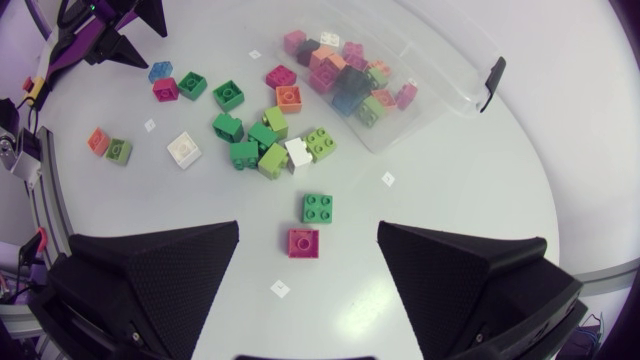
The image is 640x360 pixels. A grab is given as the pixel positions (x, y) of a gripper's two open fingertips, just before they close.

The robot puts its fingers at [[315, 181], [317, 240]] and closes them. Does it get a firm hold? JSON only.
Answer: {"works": false, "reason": "blocked"}

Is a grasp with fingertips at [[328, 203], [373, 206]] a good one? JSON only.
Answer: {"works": false, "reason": "finger_hits_object"}

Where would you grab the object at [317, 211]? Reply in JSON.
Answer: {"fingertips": [[292, 207], [337, 212]]}

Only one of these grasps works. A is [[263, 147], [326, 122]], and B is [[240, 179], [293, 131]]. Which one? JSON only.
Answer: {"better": "B", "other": "finger_hits_object"}

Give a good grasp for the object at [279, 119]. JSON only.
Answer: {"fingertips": [[259, 118], [282, 181]]}

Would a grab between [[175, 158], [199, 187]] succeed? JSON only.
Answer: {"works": false, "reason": "finger_hits_object"}

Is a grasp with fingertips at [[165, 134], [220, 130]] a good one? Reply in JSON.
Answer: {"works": false, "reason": "slips"}

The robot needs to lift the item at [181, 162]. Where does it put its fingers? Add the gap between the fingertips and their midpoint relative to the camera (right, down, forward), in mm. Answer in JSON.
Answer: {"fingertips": [[166, 175], [207, 130]], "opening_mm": 80, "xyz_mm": [-158, -20, 258]}

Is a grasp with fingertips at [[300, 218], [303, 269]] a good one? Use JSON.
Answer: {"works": false, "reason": "blocked"}

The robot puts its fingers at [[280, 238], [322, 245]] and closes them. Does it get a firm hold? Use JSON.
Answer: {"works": true}

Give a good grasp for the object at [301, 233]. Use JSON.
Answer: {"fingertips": [[277, 243], [325, 243]]}

